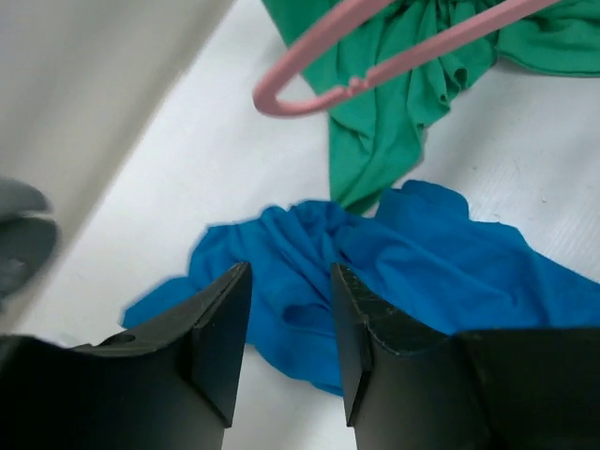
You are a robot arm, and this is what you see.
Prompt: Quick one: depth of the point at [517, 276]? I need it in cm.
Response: 25.2 cm or so.

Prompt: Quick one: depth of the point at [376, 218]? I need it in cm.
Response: 29.8 cm or so.

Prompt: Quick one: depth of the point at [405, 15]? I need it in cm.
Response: 39.5 cm or so.

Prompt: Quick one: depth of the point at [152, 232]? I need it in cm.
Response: 49.7 cm or so.

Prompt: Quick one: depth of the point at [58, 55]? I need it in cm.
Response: 47.3 cm or so.

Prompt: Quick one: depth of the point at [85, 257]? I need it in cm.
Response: 54.2 cm or so.

